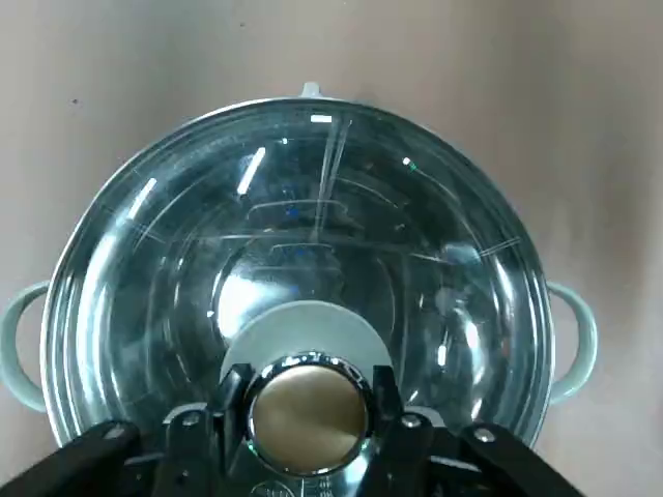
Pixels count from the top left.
Depth reading at the knob seen at (309, 409)? Answer: The camera is 13.5 cm from the knob seen at (309, 409).
Width of the knob seen at (309, 409) please. Answer: About 3.7 cm.
